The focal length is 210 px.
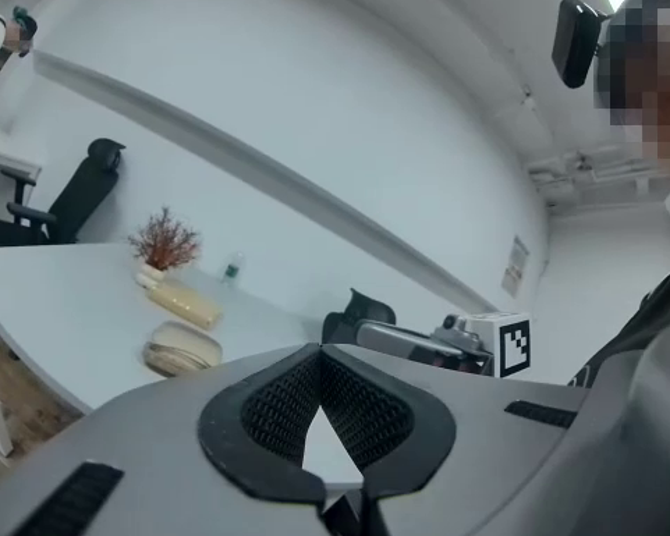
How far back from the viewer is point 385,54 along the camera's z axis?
3.463 ft

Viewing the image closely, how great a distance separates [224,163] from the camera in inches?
39.32

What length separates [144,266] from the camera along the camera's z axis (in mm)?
534

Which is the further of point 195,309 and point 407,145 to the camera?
point 407,145

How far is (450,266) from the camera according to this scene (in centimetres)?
145.7

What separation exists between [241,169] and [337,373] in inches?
48.61

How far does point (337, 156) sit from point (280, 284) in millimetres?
808

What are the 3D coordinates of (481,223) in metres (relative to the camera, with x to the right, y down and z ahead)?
(1.193, -0.333, 1.528)

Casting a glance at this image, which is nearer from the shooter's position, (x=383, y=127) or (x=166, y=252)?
(x=166, y=252)

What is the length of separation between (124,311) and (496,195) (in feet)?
7.927

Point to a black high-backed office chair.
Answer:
[73,188]

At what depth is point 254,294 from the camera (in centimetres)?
117.3

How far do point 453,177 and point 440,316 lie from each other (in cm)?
110.5

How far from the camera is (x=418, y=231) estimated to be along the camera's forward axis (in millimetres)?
1312

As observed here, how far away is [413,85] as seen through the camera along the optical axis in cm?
115.9

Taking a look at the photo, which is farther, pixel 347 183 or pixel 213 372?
pixel 347 183

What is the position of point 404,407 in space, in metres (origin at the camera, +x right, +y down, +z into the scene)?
(0.024, 0.047, 0.064)

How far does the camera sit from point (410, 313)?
1569mm
